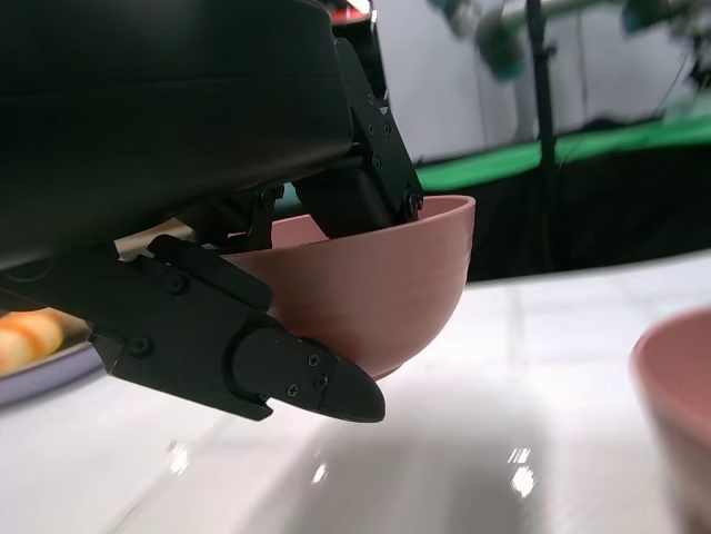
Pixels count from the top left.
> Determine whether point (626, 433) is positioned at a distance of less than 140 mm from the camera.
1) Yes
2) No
2) No
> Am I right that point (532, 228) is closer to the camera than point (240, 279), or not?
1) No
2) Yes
1) No
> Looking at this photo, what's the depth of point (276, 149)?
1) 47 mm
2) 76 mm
2) 76 mm
